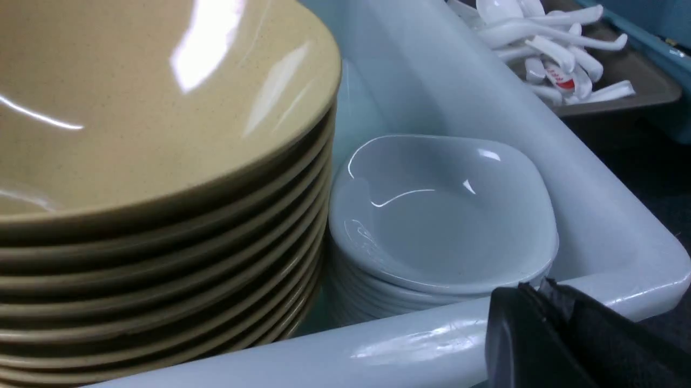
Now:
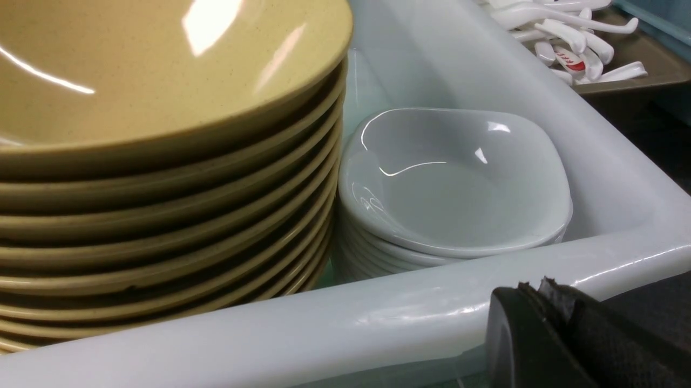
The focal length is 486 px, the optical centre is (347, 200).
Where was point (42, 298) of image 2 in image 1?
[35, 347]
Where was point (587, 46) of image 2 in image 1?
[577, 64]
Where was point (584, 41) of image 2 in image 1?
[573, 60]
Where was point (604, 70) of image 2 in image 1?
[594, 88]
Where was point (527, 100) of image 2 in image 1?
[515, 128]
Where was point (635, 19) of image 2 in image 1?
[624, 35]
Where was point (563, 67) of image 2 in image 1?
[553, 84]
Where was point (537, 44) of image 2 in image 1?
[528, 60]
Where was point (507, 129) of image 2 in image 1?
[497, 157]
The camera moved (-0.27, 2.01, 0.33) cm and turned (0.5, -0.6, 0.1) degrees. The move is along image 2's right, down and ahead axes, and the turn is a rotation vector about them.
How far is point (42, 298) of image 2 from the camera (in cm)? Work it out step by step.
Same point in image 1: (35, 347)
Lens distortion: small
Corrected for the turn = (35, 347) rotated by (-0.5, 0.6, -0.1) degrees = (42, 351)
Disparity in y = 351 - 298 = 53 px
Pixels from centre = 351 - 200 = 151 px
Depth = (focal length · move down - pixels from centre · move ahead) / disparity = (486 · 2.01 - 151 · 0.33) / 53 = (976.86 - 49.83) / 53 = 927.03 / 53 = 17.5 cm
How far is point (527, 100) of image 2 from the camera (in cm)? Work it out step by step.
Same point in image 1: (515, 128)
Lens distortion: small
Corrected for the turn = (515, 128) rotated by (-0.5, 0.6, -0.1) degrees = (520, 132)
Disparity in y = 132 - 100 = 32 px
Pixels from centre = 132 - 200 = -68 px
Depth = (focal length · move down - pixels from centre · move ahead) / disparity = (486 · 2.01 - (-68) · 0.33) / 32 = (976.86 - (-22.44)) / 32 = 999.3 / 32 = 31.2 cm
